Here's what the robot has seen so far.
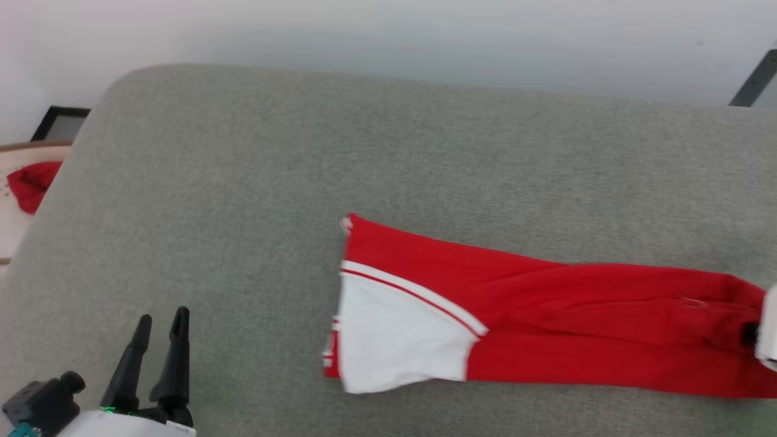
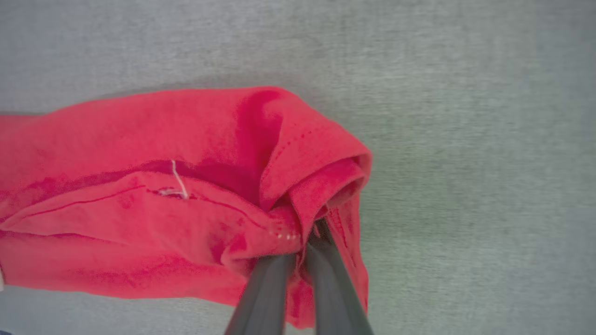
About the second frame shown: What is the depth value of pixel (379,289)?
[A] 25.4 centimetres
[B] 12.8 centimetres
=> B
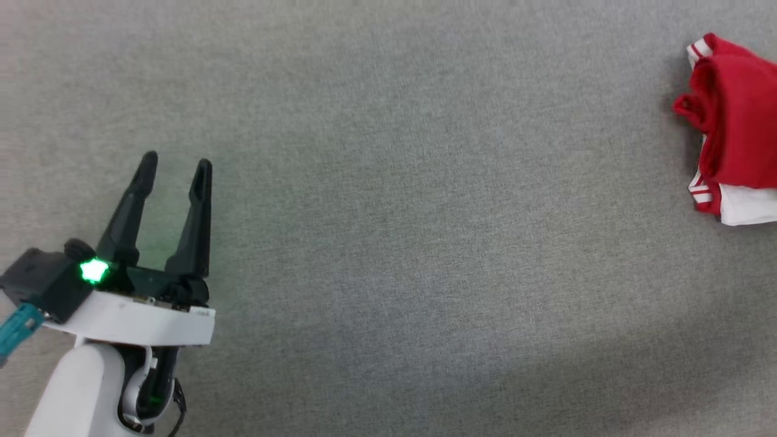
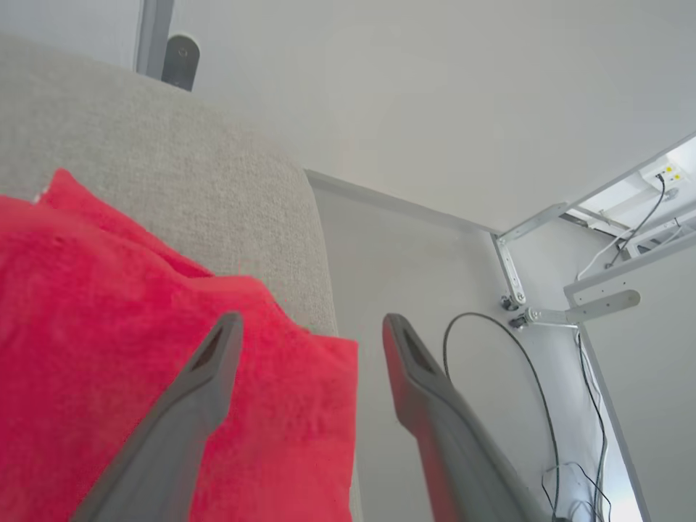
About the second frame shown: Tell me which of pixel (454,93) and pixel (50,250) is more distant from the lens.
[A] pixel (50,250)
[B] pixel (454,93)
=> A
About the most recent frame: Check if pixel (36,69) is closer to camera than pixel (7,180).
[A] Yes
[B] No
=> B
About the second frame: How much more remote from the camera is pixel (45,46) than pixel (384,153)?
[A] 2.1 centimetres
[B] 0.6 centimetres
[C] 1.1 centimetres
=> A
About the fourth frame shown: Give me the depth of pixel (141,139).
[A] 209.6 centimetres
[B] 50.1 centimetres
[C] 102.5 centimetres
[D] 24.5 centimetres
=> D
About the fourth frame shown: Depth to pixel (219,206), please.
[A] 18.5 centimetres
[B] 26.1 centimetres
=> B
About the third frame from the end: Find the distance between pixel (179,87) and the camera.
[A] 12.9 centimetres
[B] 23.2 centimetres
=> A
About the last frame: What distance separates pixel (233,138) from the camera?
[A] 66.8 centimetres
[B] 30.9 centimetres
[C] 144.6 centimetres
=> B
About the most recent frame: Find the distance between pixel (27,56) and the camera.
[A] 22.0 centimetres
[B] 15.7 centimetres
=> A
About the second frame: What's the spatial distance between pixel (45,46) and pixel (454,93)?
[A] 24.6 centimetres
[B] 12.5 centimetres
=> A
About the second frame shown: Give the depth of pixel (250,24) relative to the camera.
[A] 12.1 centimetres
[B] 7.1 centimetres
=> A
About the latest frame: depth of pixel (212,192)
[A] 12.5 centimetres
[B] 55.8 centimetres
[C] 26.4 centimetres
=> C
